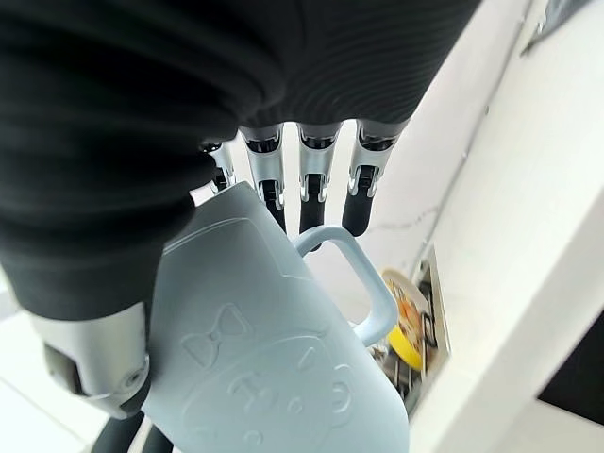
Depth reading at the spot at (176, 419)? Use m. about 0.099 m
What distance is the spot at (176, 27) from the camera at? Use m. about 0.045 m
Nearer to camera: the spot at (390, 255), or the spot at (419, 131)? the spot at (419, 131)
